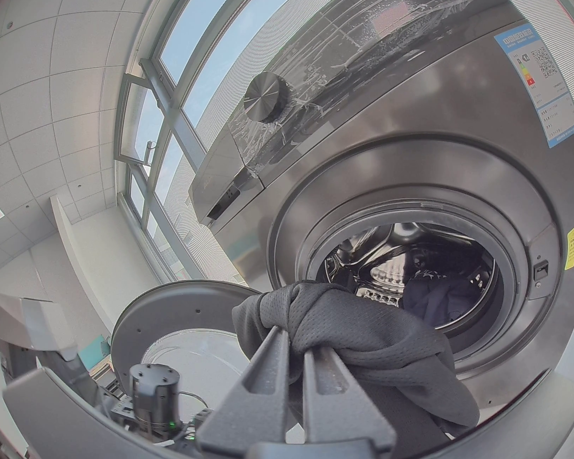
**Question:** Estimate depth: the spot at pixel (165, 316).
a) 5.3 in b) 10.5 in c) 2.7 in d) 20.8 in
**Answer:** b)

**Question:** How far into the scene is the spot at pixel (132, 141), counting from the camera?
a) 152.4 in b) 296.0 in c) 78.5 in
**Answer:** c)

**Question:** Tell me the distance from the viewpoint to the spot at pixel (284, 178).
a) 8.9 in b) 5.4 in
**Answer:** a)

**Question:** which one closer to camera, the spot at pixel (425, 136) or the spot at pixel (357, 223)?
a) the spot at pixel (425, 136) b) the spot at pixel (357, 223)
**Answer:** a)

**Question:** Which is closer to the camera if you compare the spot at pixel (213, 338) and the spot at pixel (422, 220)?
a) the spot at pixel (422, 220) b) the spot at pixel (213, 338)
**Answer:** a)

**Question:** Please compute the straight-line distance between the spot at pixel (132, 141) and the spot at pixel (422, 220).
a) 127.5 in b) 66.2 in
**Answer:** a)

